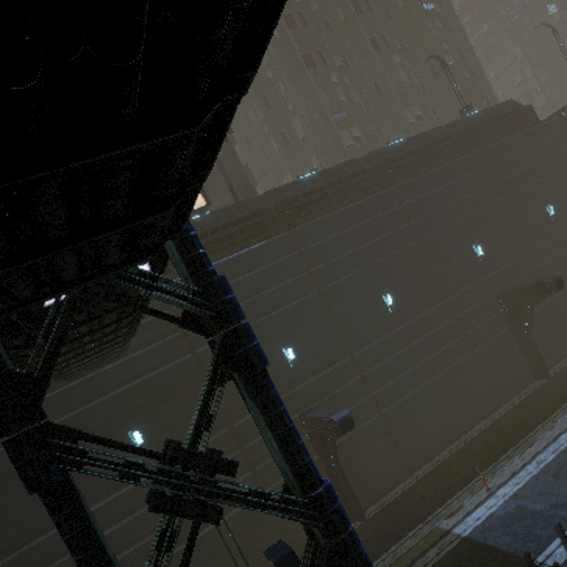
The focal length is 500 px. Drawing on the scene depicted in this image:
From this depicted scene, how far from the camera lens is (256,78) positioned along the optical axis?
130 feet

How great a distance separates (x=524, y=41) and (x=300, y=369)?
69.9m

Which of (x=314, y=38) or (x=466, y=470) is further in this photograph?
(x=314, y=38)

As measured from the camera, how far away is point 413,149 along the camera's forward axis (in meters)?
25.5

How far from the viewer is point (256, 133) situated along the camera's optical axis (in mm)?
41428

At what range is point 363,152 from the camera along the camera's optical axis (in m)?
35.9

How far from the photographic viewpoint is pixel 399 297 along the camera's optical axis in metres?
22.9

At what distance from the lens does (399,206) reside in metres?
23.8

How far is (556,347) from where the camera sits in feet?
83.7

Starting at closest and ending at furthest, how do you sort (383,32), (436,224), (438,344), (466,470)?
(466,470) → (438,344) → (436,224) → (383,32)

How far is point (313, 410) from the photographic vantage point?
19388mm

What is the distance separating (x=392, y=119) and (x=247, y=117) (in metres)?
11.7

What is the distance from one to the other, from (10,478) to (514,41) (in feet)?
262

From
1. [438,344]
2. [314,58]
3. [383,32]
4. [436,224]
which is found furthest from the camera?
[383,32]

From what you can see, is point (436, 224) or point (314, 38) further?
point (314, 38)

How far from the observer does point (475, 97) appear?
40742 mm

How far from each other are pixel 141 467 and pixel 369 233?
61.3ft

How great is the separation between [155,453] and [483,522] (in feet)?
42.7

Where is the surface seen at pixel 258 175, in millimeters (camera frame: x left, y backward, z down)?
(1938, -44592, -9251)

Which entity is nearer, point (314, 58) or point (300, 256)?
point (300, 256)

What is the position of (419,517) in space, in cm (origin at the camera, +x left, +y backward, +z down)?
(-501, -1734, 856)

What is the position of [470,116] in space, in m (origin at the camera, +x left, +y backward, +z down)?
(-10.57, -27.91, -9.25)

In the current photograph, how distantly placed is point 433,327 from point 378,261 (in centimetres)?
408
